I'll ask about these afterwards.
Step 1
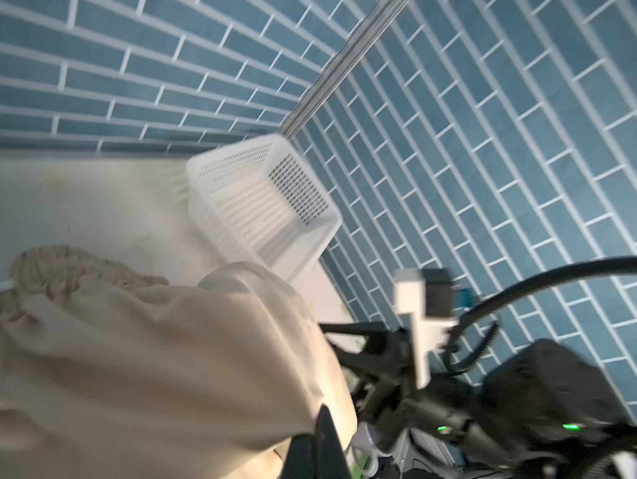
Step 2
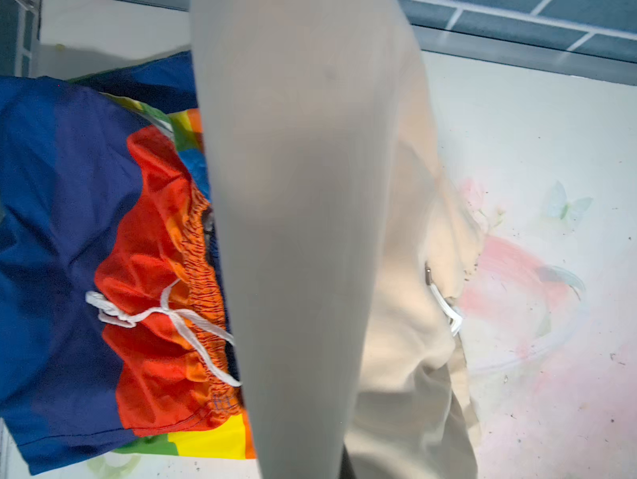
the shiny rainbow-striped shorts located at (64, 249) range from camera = 9 inches
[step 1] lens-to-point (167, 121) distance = 20 inches
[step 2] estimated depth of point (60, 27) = 10 inches
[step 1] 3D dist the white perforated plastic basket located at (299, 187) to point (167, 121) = 13 inches
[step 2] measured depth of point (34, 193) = 9 inches
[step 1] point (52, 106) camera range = 15 inches
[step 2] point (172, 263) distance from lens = 8 inches
